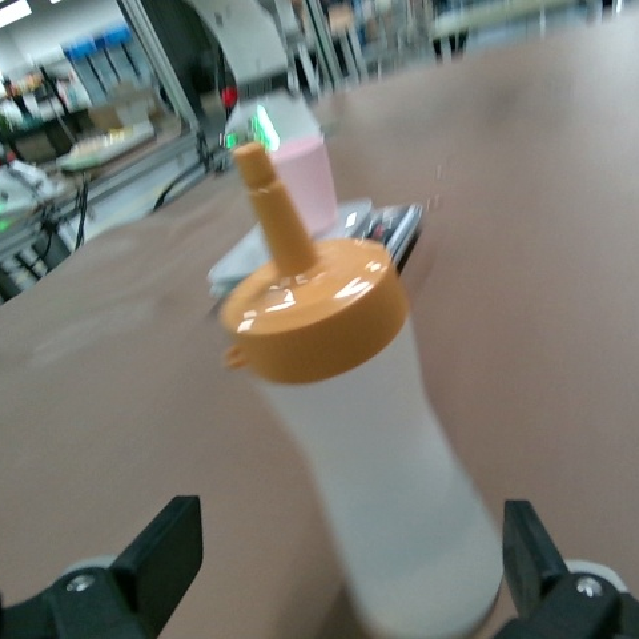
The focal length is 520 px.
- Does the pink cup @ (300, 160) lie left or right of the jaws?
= left
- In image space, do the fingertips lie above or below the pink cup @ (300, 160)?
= below
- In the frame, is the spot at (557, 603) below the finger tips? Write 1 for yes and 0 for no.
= 1
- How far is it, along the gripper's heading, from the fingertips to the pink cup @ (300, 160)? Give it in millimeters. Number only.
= 333
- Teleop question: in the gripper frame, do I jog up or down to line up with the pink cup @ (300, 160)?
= up
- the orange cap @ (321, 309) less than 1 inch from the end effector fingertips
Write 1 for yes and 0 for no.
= 0
